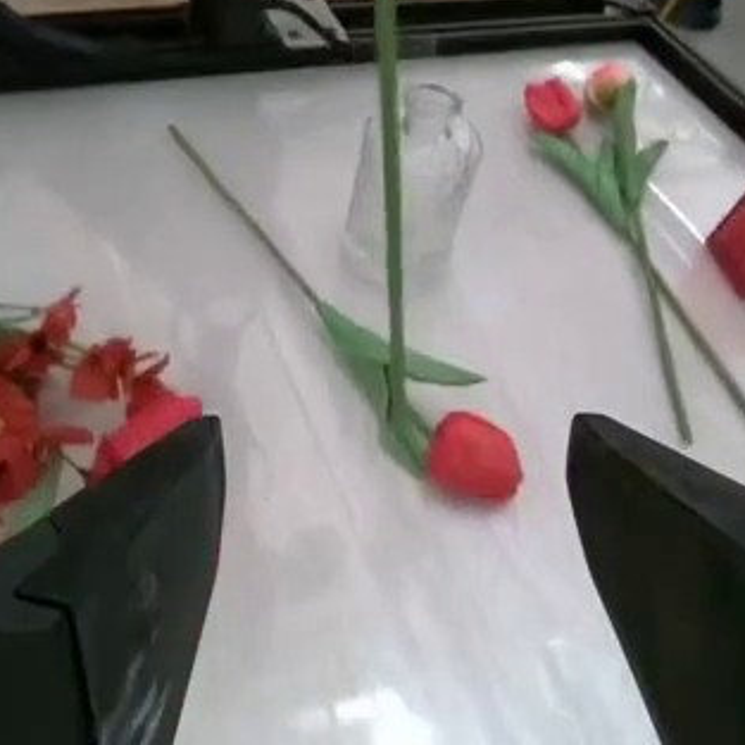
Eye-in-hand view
The range from the camera to the red tulip is 34.2 centimetres.
The span of the red tulip from edge to edge is 4.1 centimetres.
